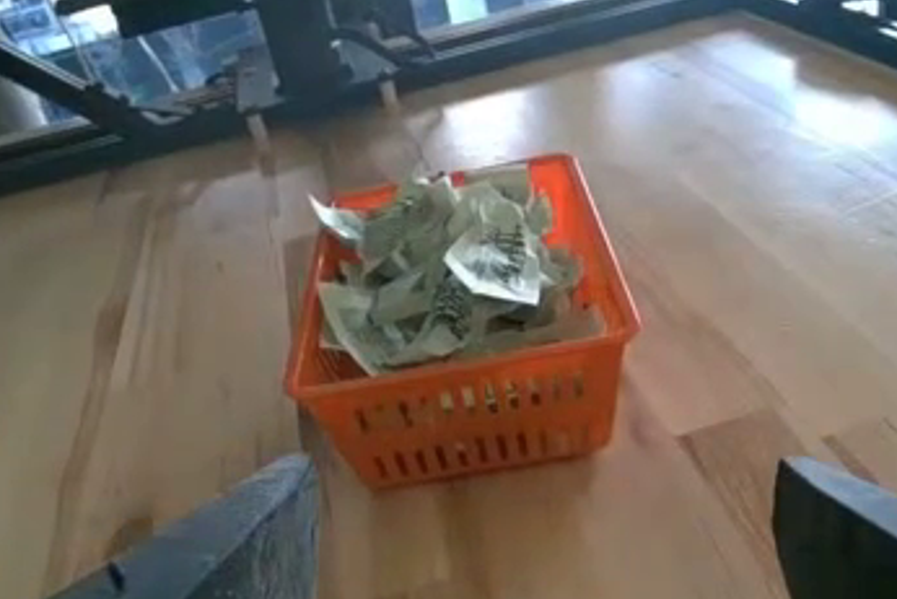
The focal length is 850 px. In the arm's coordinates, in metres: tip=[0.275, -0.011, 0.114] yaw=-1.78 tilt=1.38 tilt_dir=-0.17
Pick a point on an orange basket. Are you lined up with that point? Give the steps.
Orange basket: pixel (483, 416)
Going straight down, the gripper lands: below the image
Gap right in the image ≈ -0.027 m
Gap up in the image ≈ 0.143 m
Image right, in the arm's axes = (cos(yaw), sin(yaw)) = (cos(-1.78), sin(-1.78)) = (-0.208, -0.978)
Image up, in the arm's axes = (-sin(yaw), cos(yaw)) = (0.978, -0.208)
Move = gap right · image right + gap up · image up = -0.027 · (-0.208, -0.978) + 0.143 · (0.978, -0.208) = (0.145, -0.003) m
Target = tip + move = (0.275, -0.011) + (0.145, -0.003) = (0.420, -0.014) m
Length of the move = √(0.145² + (-0.003)²) = 0.145 m
Lined up (within 0.02 m)? 0.145 ≥ 0.02, so no
